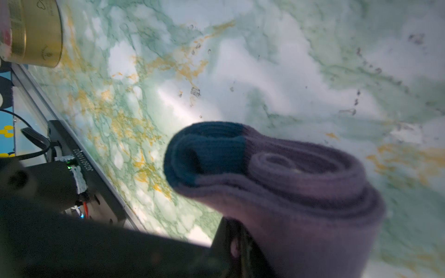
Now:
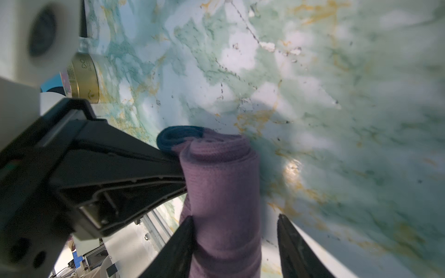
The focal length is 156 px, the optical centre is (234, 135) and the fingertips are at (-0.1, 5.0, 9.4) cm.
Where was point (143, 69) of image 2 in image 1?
[174, 35]
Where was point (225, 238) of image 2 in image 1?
out of view
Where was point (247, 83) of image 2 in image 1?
[425, 101]
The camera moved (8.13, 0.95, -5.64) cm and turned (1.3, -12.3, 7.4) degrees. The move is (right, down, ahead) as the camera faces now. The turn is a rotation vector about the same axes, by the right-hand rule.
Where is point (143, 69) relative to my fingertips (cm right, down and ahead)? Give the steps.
Same point in image 1: (174, 35)
Lens distortion: small
Corrected for the turn = (174, 35) rotated by (-1.3, 12.3, -7.4) degrees = (200, 52)
Shift in x = 200 - 143 = 57 px
Pixels from centre = 200 - 234 = -34 px
Depth = (focal length · move right - pixels from centre · move ahead) / shift = (156 · 8.13 - (-34) · (-5.64)) / 57 = (1268.28 - 191.76) / 57 = 1076.52 / 57 = 18.9 cm
Right of the camera ≈ -11.1 cm
Down from the camera ≈ -7.6 cm
From the fingertips = (right, down, depth) - fingertips = (-11.1, -7.6, 18.9) - (-0.1, 5.0, 9.4) = (-11.0, -12.6, 9.5) cm
Is that point where the fingertips would close? no
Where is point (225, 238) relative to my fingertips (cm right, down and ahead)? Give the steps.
Same point in image 1: out of view, so can't triangulate
Depth by eye ≈ 8.3 cm
Right of the camera ≈ -0.5 cm
Down from the camera ≈ 5.2 cm
From the fingertips = (right, down, depth) - fingertips = (-0.5, 5.2, 8.3) - (-0.1, 5.0, 9.4) = (-0.4, 0.2, -1.1) cm
Is that point where the fingertips would close? yes
